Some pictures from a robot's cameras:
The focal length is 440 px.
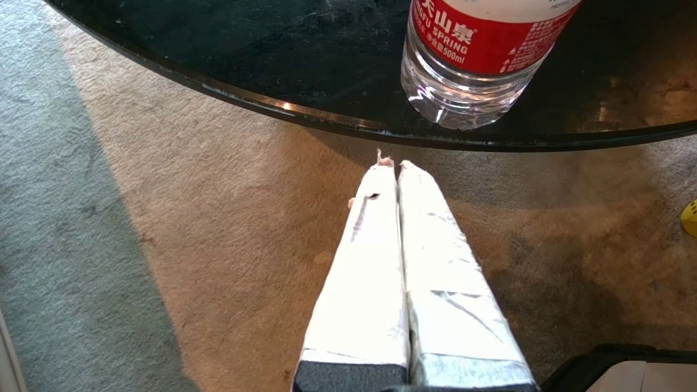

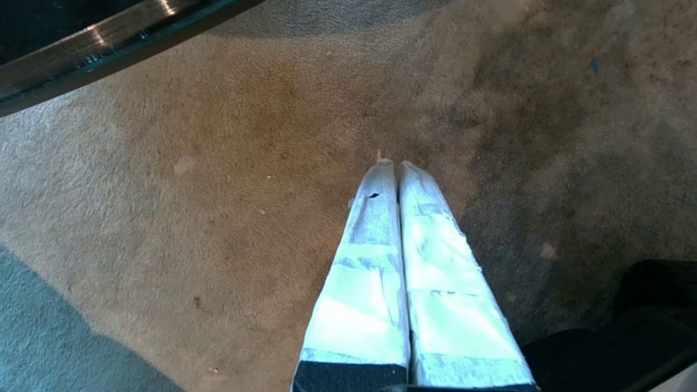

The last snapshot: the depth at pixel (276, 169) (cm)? Estimated at 52.8 centimeters.
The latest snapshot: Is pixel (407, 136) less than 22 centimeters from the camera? nope
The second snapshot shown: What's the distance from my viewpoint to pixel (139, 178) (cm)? Estimated at 53.7 centimeters.
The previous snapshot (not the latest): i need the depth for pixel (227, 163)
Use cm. Pixel (227, 163) sits about 71.0 centimeters away.
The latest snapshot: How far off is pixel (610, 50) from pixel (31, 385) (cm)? My estimate is 84.1 centimeters.
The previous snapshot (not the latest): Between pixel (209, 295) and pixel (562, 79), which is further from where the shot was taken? Pixel (209, 295) is the more distant one.
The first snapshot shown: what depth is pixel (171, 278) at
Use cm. It's about 66.1 centimeters away.
